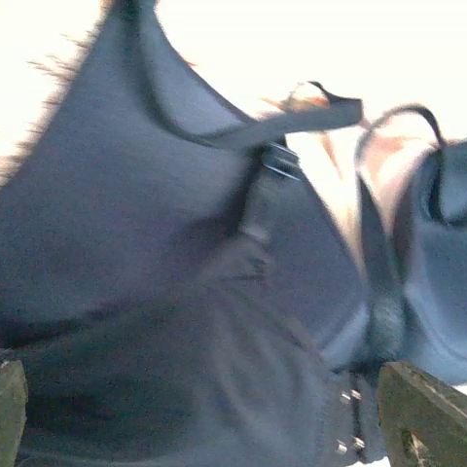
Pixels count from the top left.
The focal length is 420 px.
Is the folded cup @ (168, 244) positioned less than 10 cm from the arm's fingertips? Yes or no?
Yes
